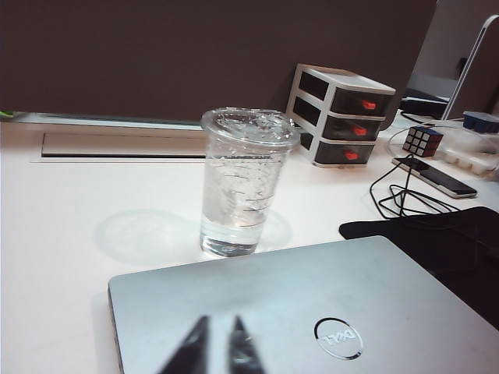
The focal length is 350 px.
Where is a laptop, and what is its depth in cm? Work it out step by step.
Location: (351, 305)
Edge pixels: (111, 305), (465, 305)
Apparent size = 465 - 111 = 354 px
Actual size ~ 33.6 cm
Distance from the camera = focal length * actual size / apparent size = 350 * 33.6 / 354 = 33.2 cm
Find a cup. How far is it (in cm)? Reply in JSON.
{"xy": [250, 140], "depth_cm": 30.7}
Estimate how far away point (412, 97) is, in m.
1.449
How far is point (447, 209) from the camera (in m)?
0.616
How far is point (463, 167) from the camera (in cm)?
82.7
